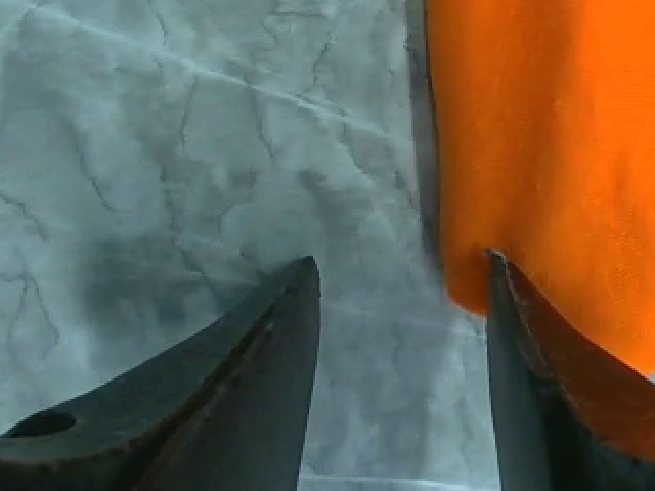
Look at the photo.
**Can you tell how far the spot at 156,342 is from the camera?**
15.3 cm

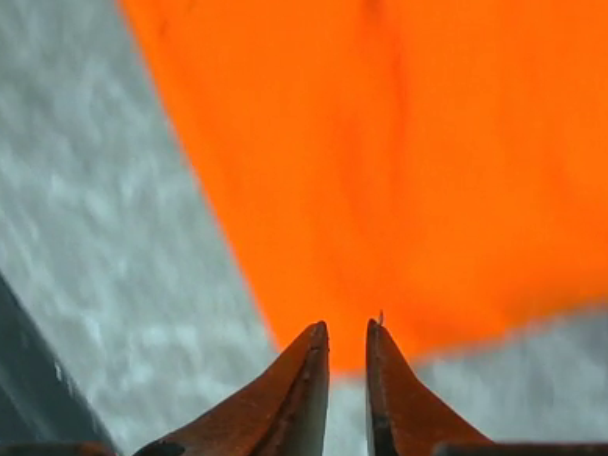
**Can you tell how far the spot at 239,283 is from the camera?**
26.7 cm

